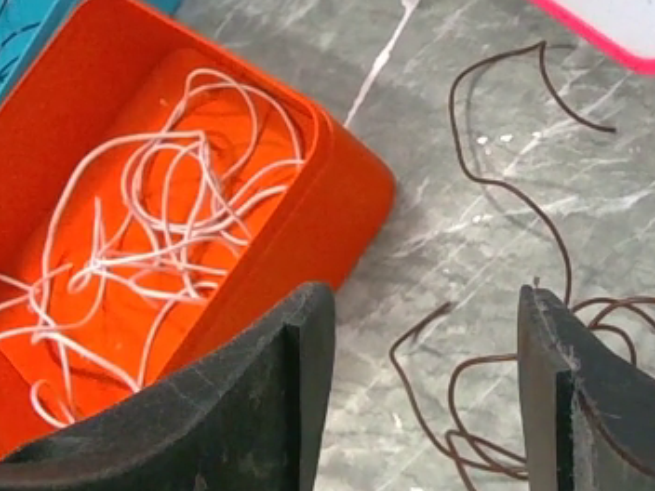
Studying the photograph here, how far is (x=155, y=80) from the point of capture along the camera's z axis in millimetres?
449

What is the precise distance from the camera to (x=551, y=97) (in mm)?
325

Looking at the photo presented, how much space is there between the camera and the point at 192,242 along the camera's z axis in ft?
1.297

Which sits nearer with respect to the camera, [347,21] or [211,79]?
[347,21]

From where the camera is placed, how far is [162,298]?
364mm

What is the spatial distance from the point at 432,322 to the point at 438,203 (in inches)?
2.01

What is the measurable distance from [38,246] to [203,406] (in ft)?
1.260

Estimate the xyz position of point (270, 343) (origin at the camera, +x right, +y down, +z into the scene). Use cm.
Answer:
(-0.7, 1.3, 11.4)

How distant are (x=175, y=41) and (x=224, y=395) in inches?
14.59

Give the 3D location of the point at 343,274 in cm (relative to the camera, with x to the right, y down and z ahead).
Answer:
(0.8, 1.2, 34.7)

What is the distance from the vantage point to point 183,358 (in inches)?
12.13

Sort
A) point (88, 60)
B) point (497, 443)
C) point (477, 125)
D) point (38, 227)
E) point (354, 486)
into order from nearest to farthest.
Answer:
point (497, 443), point (354, 486), point (477, 125), point (88, 60), point (38, 227)

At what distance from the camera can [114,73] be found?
0.439 meters

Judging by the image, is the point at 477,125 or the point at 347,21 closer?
the point at 477,125

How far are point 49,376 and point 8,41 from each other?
0.236 m

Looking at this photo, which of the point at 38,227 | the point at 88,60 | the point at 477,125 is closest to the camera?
the point at 477,125

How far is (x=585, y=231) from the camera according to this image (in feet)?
0.982

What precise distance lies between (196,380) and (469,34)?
290 mm

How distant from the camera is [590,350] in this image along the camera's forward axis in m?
0.102

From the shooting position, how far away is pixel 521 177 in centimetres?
32.1

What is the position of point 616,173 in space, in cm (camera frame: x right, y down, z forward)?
(11.2, -2.8, 30.0)

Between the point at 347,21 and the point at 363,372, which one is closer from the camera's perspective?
the point at 363,372

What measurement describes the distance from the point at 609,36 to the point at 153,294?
21.8cm
